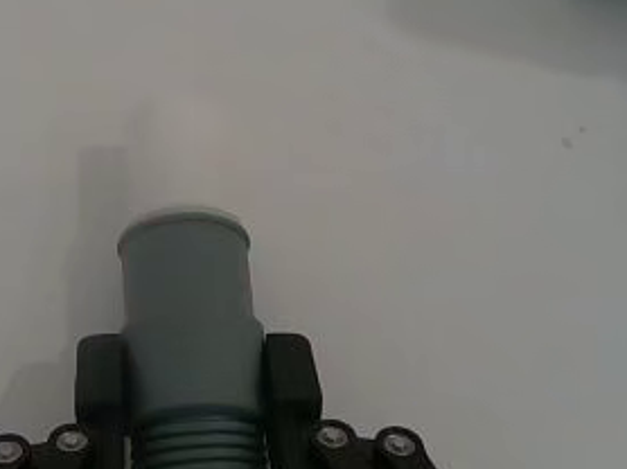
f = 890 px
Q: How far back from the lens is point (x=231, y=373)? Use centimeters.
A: 14.0
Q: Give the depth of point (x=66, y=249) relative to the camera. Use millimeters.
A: 147
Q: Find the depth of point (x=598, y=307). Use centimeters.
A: 16.9
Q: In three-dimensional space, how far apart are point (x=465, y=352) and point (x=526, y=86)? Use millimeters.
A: 61
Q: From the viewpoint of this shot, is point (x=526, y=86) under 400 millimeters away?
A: Yes.
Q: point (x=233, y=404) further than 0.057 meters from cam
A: Yes.
